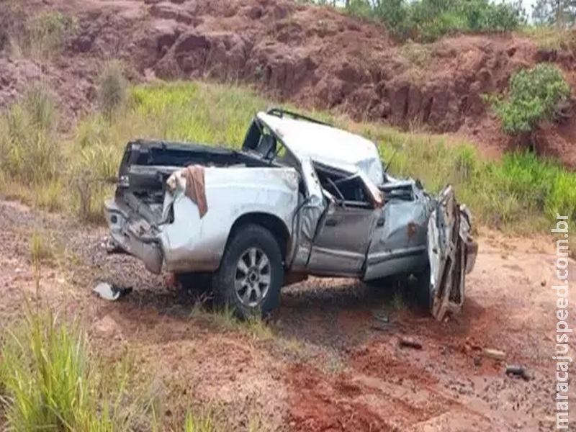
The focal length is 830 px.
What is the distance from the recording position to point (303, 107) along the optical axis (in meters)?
21.8

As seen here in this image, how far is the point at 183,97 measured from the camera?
1966cm

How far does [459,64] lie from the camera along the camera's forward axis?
69.2 ft

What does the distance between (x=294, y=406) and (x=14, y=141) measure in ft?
31.5

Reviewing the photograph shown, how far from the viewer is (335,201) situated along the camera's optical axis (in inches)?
326

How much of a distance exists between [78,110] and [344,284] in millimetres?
10601

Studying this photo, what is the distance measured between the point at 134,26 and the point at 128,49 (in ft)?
3.69

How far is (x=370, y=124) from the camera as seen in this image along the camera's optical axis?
2028 centimetres

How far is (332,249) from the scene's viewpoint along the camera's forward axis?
8.45m

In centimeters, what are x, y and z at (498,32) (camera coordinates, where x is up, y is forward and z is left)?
(486, 2186, -556)

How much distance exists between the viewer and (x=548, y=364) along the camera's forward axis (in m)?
7.96

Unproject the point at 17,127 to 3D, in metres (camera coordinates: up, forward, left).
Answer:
(1.53, 14.34, 4.68)

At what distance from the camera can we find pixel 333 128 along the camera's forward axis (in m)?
9.48

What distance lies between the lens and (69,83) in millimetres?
20016

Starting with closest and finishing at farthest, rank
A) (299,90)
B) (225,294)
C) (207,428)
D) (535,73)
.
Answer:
1. (207,428)
2. (225,294)
3. (535,73)
4. (299,90)

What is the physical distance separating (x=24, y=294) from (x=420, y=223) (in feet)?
17.5

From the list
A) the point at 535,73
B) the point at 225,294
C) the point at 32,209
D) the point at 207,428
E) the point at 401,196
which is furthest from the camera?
the point at 535,73

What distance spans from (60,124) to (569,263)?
34.2 feet

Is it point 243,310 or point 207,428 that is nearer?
point 207,428

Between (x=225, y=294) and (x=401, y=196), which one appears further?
(x=401, y=196)

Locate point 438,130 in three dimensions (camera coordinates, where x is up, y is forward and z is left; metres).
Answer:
(2.12, 20.59, -3.75)

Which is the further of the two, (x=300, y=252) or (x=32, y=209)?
(x=32, y=209)

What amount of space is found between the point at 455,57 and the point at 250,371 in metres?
16.6
